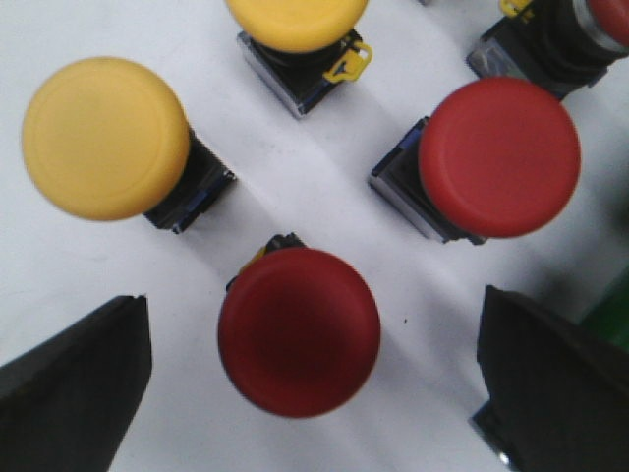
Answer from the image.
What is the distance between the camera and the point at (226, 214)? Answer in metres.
Roughly 0.185 metres from the viewpoint.

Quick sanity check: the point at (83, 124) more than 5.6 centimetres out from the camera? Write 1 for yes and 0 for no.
1

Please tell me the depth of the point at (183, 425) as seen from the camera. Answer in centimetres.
That's 18.1 centimetres.

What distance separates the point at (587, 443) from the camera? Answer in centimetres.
Around 7.1 centimetres.

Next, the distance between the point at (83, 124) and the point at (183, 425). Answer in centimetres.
roughly 12.1 centimetres

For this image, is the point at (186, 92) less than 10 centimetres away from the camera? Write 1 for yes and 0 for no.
0

